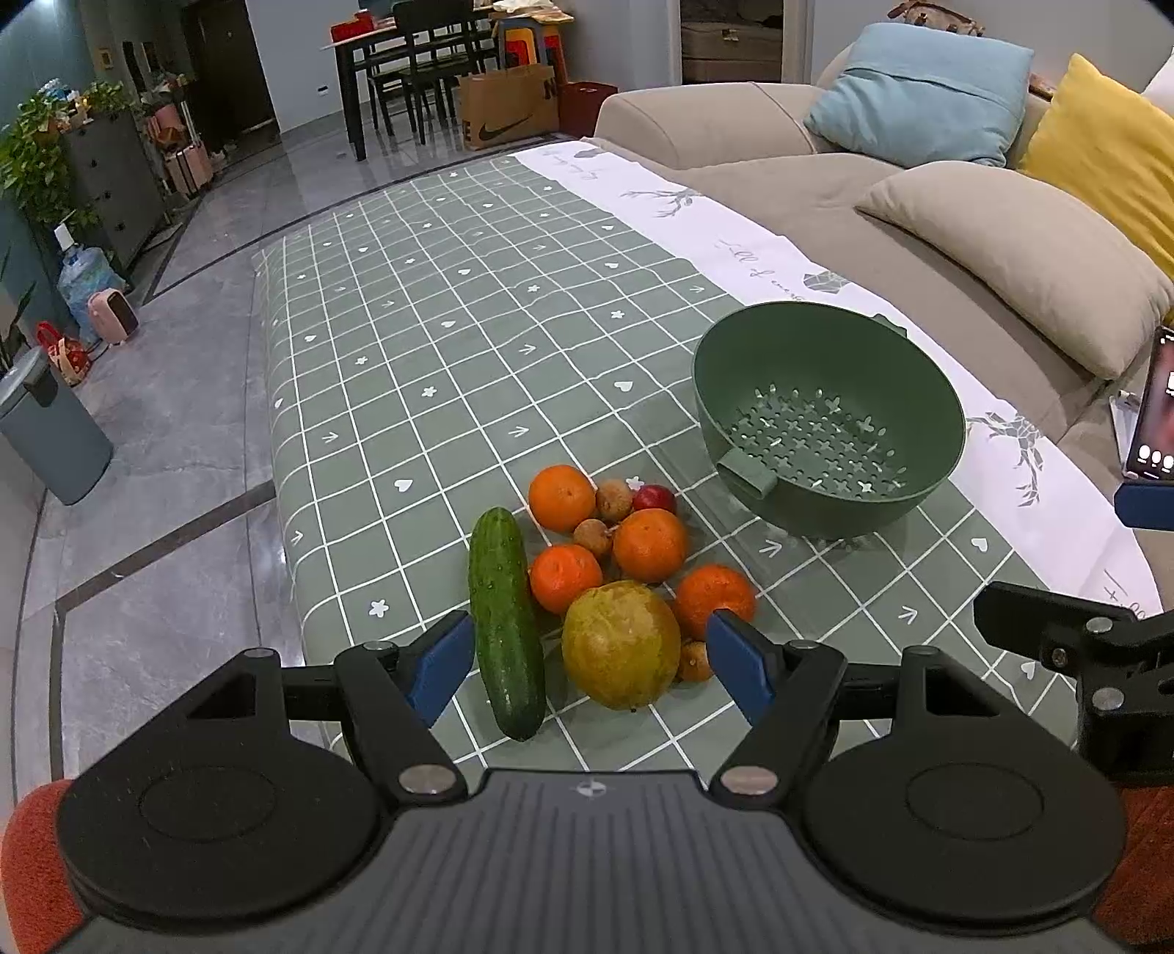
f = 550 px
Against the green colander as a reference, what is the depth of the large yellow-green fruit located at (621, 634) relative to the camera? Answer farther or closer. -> closer
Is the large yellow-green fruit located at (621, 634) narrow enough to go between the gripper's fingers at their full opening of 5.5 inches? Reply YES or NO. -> YES
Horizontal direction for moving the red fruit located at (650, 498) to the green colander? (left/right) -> right
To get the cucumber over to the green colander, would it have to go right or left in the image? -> right
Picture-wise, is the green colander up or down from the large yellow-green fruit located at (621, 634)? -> up
